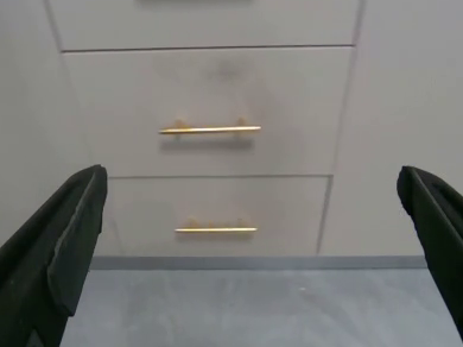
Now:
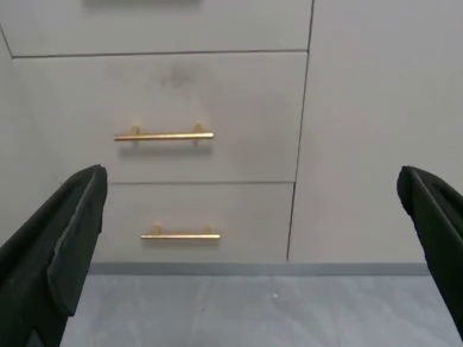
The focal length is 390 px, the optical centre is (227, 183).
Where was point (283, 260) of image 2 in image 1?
[314, 254]
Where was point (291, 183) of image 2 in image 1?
[327, 177]
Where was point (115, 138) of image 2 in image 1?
[159, 131]
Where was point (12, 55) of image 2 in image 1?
[61, 49]
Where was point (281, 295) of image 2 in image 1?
[310, 288]
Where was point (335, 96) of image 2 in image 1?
[376, 92]
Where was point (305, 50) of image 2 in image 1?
[351, 45]
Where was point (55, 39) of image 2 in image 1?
[107, 33]
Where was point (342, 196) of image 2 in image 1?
[374, 191]
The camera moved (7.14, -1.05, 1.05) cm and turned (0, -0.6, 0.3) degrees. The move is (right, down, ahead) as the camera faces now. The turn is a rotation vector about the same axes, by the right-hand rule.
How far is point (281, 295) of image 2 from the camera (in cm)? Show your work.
In image 1: (310, 288)
Lens distortion: small
Without the rotation = (310, 288) rotated by (0, 0.6, -0.3) degrees = (315, 288)
Parallax in x = 315 − 281 = 34 px
Pixels from centre = 315 − 227 = 88 px
Depth = (focal length × move right − pixels from centre × move ahead) ÷ parallax = (390 × 7.14 − 88 × 1.05) ÷ 34 = (2784.6 − 92.4) ÷ 34 = 2692.2 ÷ 34 = 79.2 cm
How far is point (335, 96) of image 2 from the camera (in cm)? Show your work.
In image 1: (376, 92)
Lens distortion: small
Without the rotation = (376, 92) rotated by (0, 0.6, -0.3) degrees = (380, 91)
Parallax in x = 380 − 335 = 45 px
Pixels from centre = 380 − 227 = 153 px
Depth = (focal length × move right − pixels from centre × move ahead) ÷ parallax = (390 × 7.14 − 153 × 1.05) ÷ 45 = (2784.6 − 160.65) ÷ 45 = 2623.95 ÷ 45 = 58.3 cm
